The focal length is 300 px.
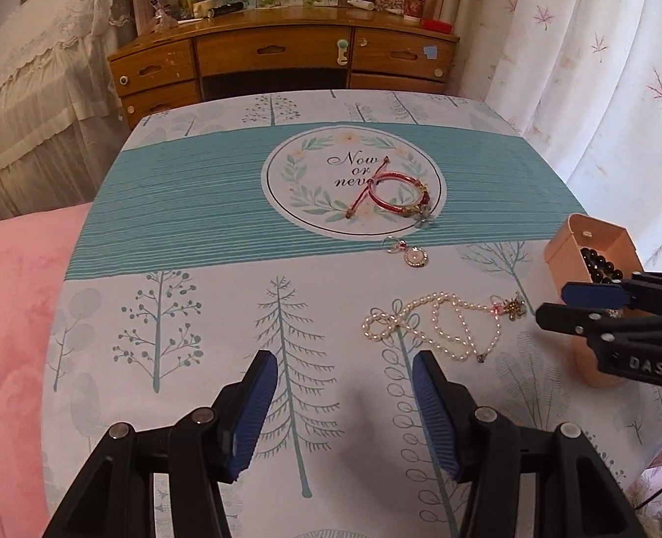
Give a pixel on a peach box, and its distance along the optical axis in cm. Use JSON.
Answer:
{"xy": [600, 244], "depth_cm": 26.6}

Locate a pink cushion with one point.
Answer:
[4,334]

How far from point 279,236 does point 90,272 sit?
8.03 inches

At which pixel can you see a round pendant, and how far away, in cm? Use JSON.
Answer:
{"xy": [413, 256], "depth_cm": 25.8}

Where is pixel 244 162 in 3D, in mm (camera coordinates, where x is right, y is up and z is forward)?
(-102, 124, 330)

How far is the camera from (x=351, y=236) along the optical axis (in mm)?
269

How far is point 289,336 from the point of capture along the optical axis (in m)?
0.214

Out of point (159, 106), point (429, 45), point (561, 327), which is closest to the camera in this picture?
point (561, 327)

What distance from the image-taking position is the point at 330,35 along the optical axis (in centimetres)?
72.4

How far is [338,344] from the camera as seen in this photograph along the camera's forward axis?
21.1 centimetres

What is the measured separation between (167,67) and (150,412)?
1036mm

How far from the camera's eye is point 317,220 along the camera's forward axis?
27.9 centimetres

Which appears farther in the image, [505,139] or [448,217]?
[505,139]

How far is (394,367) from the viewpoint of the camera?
7.95 inches

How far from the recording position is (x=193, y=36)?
666 millimetres

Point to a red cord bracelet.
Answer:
(396, 192)

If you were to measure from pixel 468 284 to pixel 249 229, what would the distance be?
0.664ft

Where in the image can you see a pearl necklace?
(432, 323)

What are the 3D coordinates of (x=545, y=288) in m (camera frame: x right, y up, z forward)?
(0.211, -0.019, 0.243)

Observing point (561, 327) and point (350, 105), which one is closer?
point (561, 327)

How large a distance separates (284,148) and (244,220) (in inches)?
4.96

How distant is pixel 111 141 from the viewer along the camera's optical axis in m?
0.872
